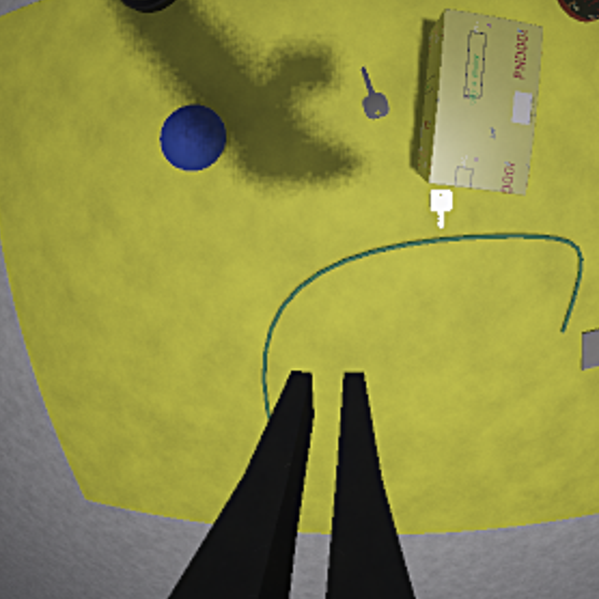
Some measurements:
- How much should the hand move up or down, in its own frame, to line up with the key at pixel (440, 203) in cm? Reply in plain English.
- Offset is 1.3 cm up.
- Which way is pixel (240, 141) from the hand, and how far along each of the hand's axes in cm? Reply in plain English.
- It's 12.2 cm to the left, 8.3 cm up and 36.5 cm forward.
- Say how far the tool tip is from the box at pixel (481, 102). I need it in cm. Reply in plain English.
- It's 30.6 cm.
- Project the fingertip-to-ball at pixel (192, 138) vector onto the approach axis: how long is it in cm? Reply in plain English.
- 29.8 cm forward.
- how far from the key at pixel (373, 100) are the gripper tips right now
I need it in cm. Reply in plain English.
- 37.9 cm.
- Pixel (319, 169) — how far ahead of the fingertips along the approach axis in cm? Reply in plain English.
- 36.4 cm ahead.
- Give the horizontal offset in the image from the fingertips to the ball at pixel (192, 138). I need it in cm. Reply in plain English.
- It's 15.1 cm to the left.
